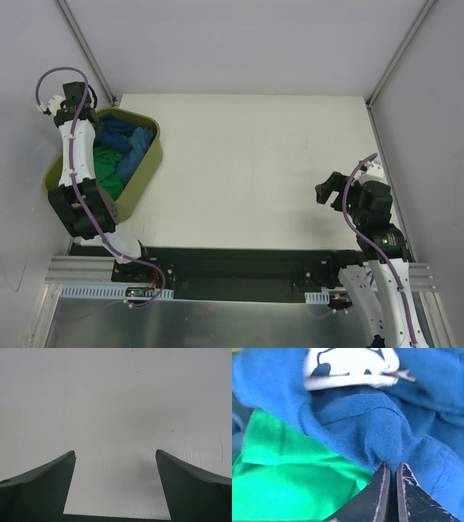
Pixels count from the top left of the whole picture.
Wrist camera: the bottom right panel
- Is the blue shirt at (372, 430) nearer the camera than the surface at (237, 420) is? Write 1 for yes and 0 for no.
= 1
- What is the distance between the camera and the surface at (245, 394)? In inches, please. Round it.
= 7
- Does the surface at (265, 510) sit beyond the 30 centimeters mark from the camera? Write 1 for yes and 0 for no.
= 0
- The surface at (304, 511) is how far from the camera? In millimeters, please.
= 189
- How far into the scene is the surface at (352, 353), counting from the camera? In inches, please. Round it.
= 7
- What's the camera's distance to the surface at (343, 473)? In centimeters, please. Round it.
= 19
